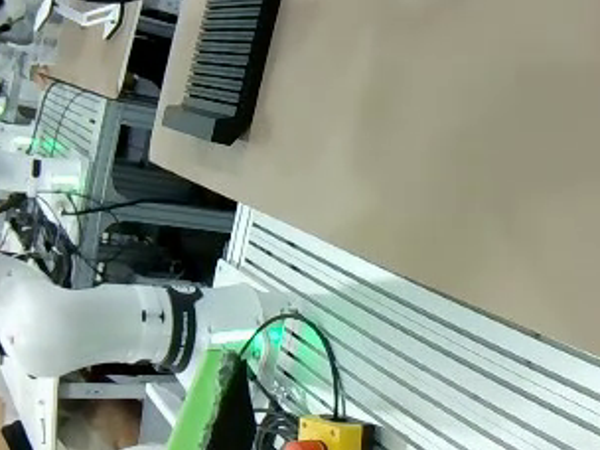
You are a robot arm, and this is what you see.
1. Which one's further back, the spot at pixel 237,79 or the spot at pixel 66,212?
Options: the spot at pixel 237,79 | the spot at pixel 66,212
the spot at pixel 66,212
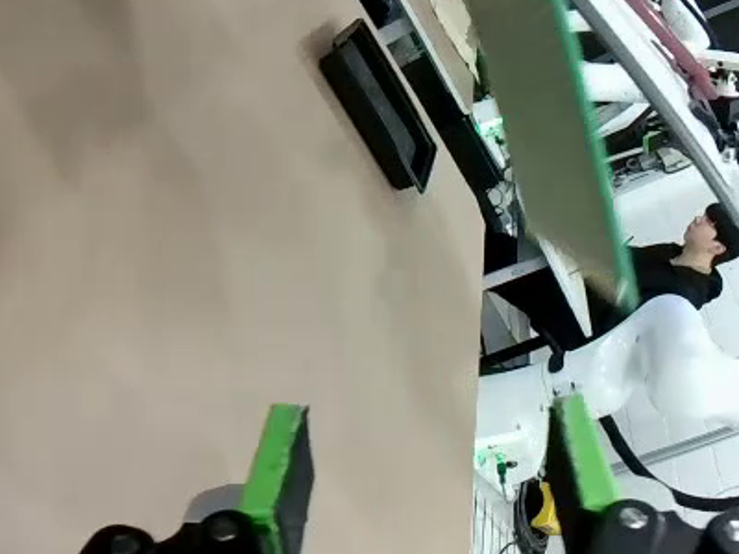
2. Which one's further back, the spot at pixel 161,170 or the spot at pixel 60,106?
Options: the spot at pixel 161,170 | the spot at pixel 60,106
the spot at pixel 161,170
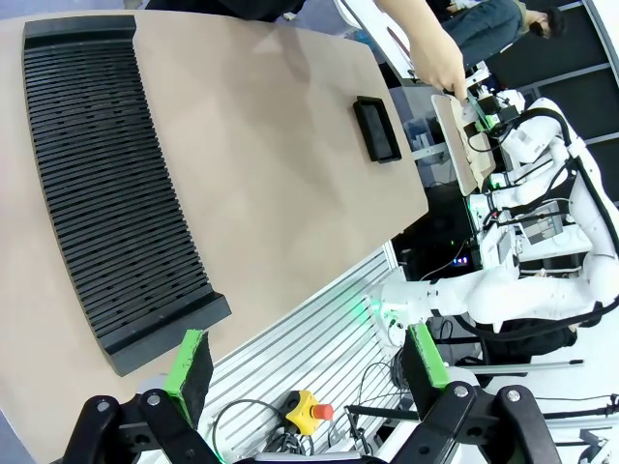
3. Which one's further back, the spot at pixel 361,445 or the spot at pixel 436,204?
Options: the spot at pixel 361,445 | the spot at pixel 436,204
the spot at pixel 436,204
